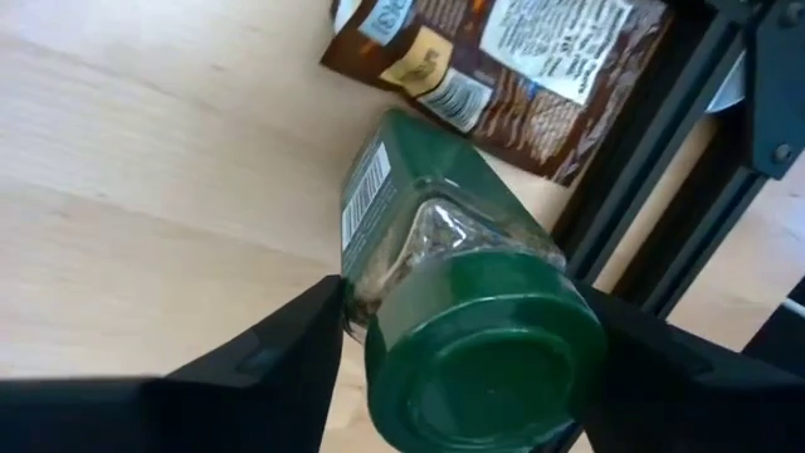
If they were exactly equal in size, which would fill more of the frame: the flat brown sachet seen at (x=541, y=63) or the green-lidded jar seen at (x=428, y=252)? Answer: the green-lidded jar
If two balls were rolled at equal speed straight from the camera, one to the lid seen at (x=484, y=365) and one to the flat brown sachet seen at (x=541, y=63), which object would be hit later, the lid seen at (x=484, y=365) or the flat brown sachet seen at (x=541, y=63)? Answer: the flat brown sachet
